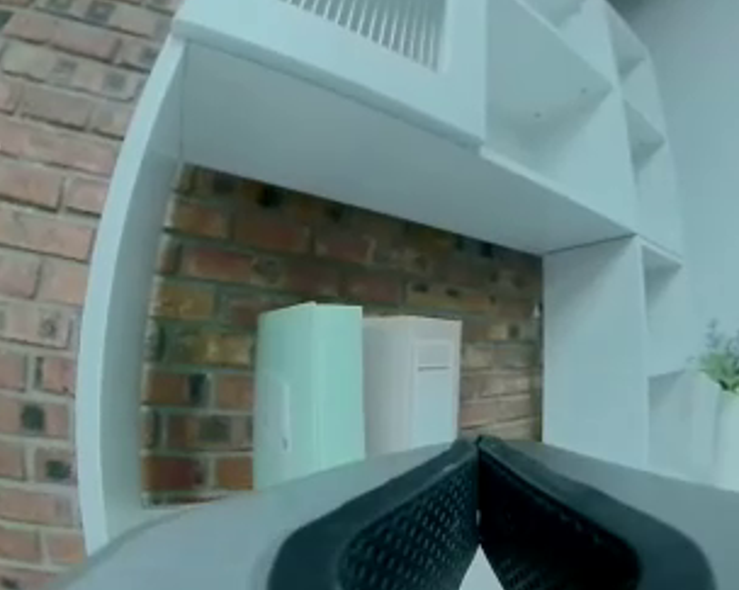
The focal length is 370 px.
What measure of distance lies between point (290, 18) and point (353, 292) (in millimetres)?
430

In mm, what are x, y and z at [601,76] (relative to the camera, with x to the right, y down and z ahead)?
(436, -432, 545)

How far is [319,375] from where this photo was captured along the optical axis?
0.841ft

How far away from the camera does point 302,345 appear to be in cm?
28.2

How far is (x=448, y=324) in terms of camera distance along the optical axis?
0.31 meters

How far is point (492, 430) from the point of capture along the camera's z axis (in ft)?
2.40

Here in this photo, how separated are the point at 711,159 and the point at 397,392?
1.22 meters

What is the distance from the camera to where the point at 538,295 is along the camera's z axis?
833 mm

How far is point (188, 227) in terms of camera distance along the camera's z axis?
523 mm

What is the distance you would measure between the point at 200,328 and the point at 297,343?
0.29 meters

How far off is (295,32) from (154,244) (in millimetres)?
270

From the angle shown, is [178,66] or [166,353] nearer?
[178,66]

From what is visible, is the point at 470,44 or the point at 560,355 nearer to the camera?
the point at 470,44

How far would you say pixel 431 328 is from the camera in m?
0.30

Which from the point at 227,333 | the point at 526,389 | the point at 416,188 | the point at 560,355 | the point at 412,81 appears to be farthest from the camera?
the point at 526,389

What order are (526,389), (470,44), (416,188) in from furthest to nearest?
(526,389) > (416,188) > (470,44)

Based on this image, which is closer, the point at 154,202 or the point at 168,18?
the point at 154,202

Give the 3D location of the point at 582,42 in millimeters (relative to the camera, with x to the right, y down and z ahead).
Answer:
(471, -598, 642)

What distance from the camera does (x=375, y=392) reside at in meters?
0.31

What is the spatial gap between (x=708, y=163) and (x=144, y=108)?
133.7 centimetres

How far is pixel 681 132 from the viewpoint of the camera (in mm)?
850

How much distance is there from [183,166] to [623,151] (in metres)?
0.76

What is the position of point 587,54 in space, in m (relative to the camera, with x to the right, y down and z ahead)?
(0.471, -0.554, 0.631)
